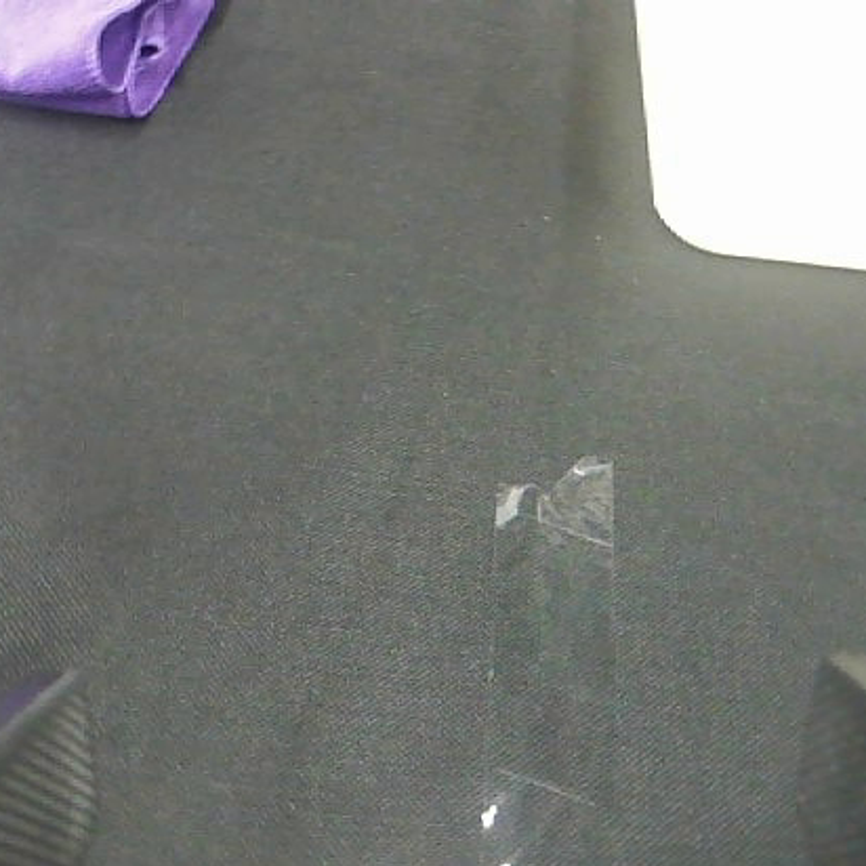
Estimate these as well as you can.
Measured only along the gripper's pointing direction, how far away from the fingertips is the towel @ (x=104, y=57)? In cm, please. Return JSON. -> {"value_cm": 41.5}
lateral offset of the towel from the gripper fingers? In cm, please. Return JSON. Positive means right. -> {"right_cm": -14.5}
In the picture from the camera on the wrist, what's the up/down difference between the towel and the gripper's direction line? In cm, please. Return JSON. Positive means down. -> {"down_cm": -7.5}
